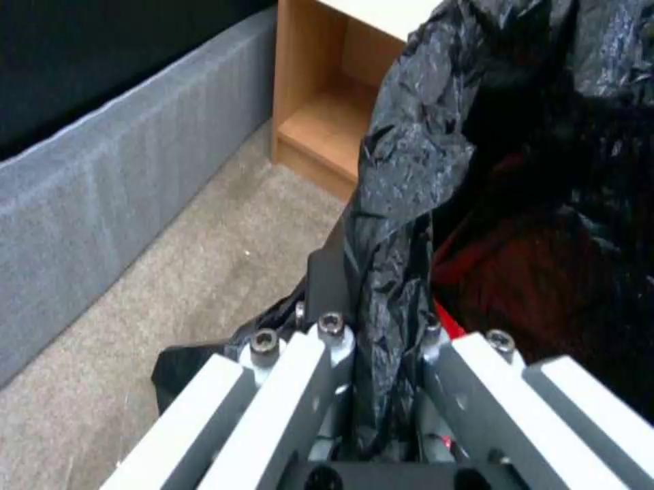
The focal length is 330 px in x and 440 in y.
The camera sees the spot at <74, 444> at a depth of 38.4 cm.
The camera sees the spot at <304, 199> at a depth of 67.1 cm.
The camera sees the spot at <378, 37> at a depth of 79.4 cm.
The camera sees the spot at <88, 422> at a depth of 39.8 cm.
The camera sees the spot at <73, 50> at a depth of 37.6 cm.
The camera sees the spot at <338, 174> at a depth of 66.3 cm.
